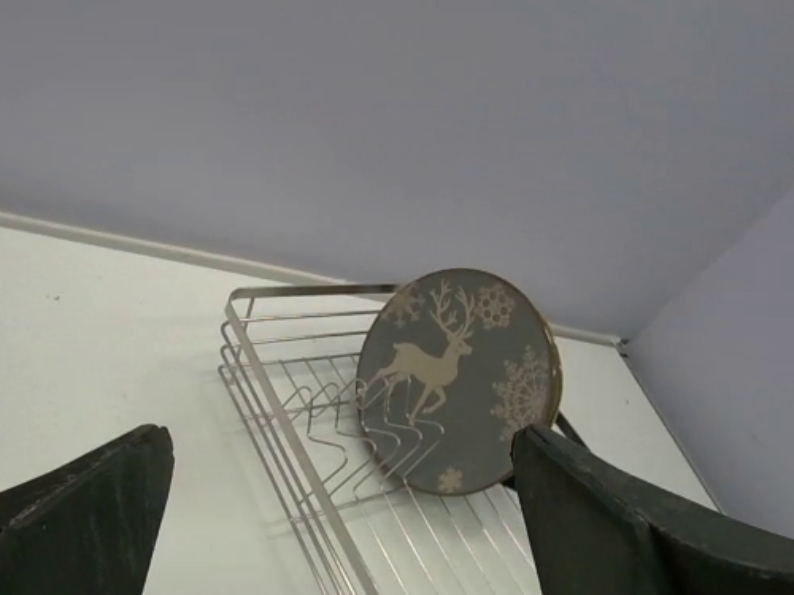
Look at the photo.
The dish rack at [427, 581] right of jaws?
Yep
In the image, is the grey reindeer plate at [459, 362] up or down from the dish rack at [427, 581]?
Up
what side of the grey reindeer plate at [459, 362] is the gripper on, horizontally speaking, in this image?
Left
